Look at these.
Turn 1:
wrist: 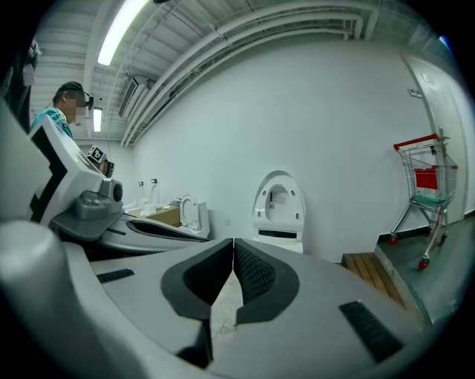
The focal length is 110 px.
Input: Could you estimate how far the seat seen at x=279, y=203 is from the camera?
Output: 916 mm
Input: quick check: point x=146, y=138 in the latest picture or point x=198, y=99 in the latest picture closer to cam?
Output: point x=198, y=99 in the latest picture
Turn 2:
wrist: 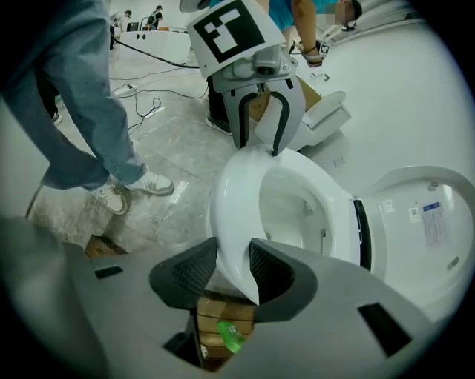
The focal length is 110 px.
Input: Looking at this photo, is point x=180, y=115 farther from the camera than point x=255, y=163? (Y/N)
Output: Y
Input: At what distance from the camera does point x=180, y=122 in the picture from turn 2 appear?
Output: 750 mm
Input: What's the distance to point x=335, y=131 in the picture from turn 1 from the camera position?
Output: 718 mm
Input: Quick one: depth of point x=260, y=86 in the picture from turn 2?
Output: 113 mm
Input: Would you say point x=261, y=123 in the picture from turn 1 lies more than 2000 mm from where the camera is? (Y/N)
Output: N
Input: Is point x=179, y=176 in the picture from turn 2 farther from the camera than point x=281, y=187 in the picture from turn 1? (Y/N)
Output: N
